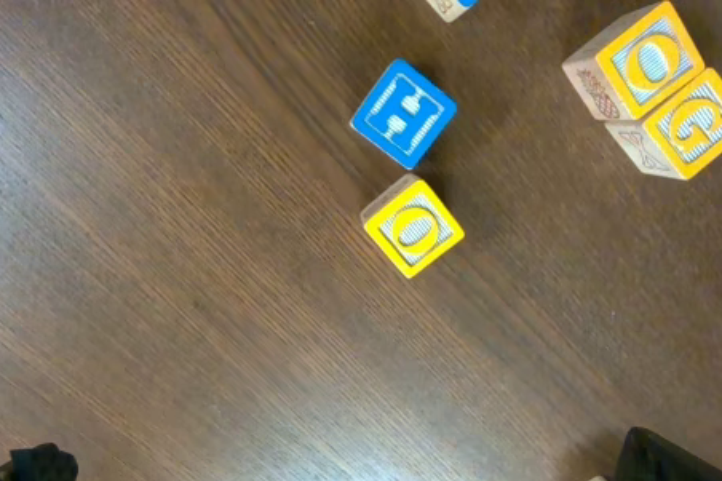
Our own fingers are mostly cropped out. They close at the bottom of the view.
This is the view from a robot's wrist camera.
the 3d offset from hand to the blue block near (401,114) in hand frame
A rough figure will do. 27 mm to the right, then 45 mm up, then 134 mm forward
